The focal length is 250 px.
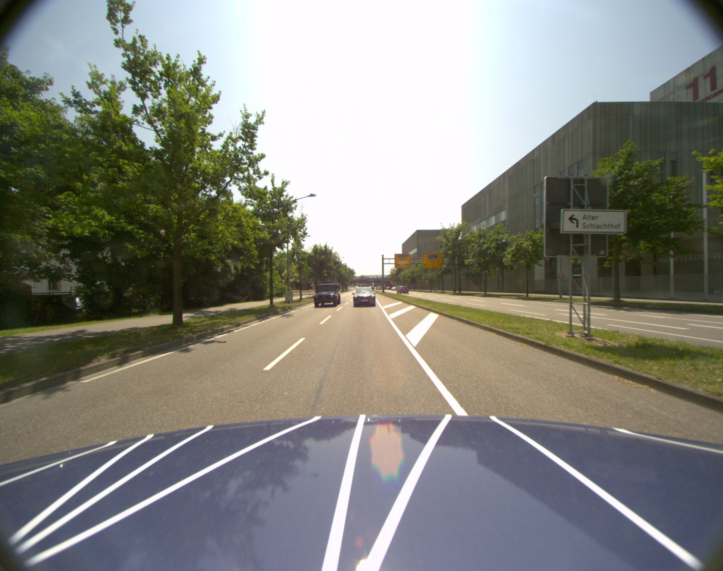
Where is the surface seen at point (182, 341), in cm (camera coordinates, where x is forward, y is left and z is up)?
(762, 543, -160)

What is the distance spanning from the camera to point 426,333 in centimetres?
858

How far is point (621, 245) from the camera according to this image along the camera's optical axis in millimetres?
20263

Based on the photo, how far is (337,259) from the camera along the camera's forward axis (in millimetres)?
49443

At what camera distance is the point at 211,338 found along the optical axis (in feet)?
28.6

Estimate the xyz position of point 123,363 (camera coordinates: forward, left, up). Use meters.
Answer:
(5.54, 5.23, -1.63)

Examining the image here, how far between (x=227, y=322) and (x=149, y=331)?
2739mm

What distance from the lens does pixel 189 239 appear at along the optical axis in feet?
39.2

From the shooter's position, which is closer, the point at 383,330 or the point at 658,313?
the point at 383,330

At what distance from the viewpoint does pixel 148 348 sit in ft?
22.0

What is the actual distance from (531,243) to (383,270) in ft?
91.3

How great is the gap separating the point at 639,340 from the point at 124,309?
28.0 metres

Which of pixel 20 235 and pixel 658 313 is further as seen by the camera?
pixel 658 313

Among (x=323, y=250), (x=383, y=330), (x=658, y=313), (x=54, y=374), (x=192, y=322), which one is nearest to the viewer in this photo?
(x=54, y=374)

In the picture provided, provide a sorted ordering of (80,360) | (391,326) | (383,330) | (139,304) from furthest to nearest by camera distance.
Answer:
(139,304)
(391,326)
(383,330)
(80,360)

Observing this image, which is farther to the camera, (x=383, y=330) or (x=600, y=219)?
(x=383, y=330)

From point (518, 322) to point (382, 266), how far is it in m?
43.1

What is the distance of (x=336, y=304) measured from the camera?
20.2 meters

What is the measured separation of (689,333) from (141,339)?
57.9ft

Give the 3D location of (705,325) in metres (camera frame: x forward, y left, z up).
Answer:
(9.64, -13.02, -1.43)

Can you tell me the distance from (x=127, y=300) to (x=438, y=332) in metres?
24.0

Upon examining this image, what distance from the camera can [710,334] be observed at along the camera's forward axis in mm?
7968

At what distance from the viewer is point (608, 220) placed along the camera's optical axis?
5.84 metres
